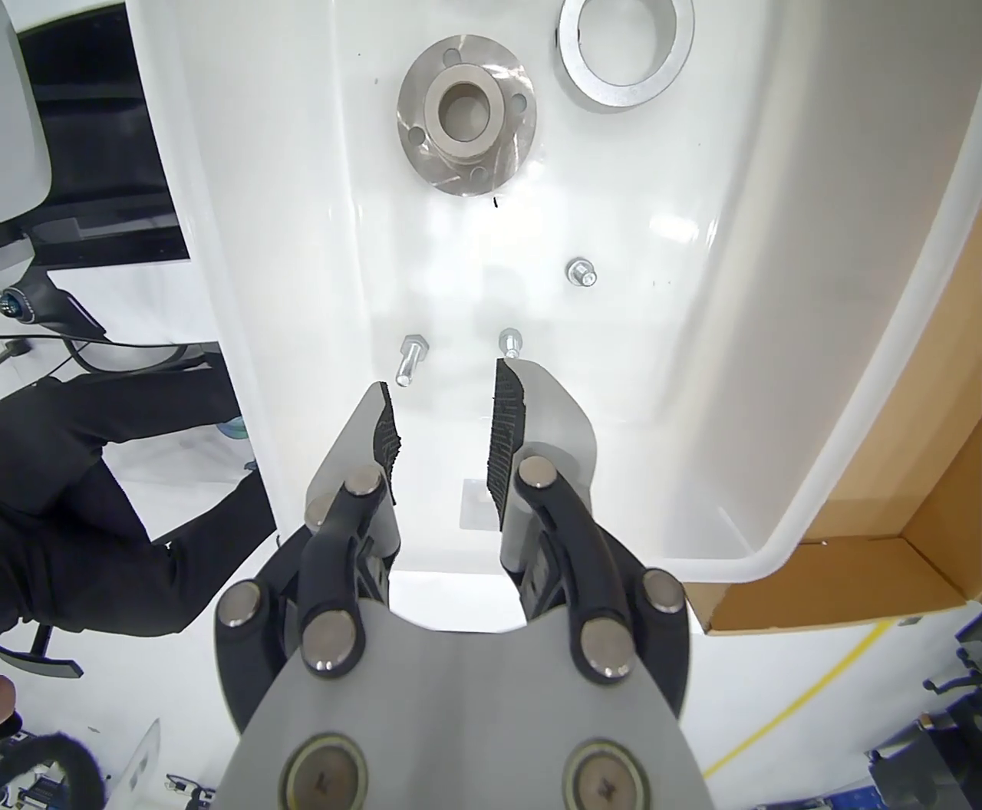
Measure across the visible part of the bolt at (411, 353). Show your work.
Real size ≈ 3.2 cm
Opposite edges: (399, 385), (420, 334)
Size in pixels = sqrt((420 - 399)^2 + (385 - 334)^2) = 55 px
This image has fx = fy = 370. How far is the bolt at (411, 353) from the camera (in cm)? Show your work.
Distance = focal length * real size / size in pixels = 370 * 3.2 / 55 = 21.5 cm
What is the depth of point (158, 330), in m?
0.580
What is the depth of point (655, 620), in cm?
6.3
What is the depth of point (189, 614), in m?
0.737
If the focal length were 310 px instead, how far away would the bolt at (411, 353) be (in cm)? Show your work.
Distance = focal length * real size / size in pixels = 310 * 3.2 / 55 = 18.0 cm
